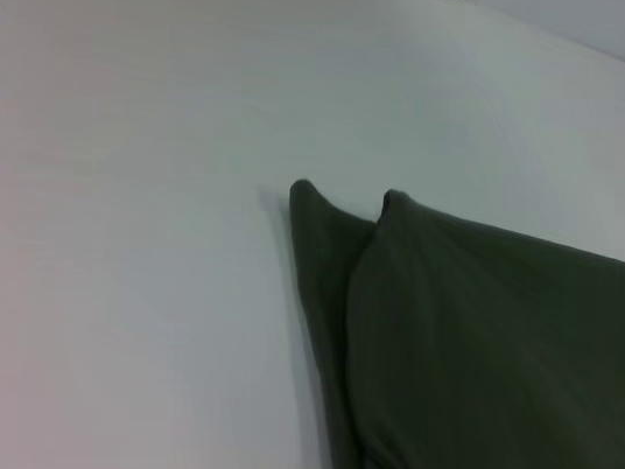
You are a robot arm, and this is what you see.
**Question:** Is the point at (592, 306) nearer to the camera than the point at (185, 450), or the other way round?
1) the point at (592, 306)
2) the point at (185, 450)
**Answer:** 2

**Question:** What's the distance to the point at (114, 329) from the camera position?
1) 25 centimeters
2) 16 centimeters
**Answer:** 1

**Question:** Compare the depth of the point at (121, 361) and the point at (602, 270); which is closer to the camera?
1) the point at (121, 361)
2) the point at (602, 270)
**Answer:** 1

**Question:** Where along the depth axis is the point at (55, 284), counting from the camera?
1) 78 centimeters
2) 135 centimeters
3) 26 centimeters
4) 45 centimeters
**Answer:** 3

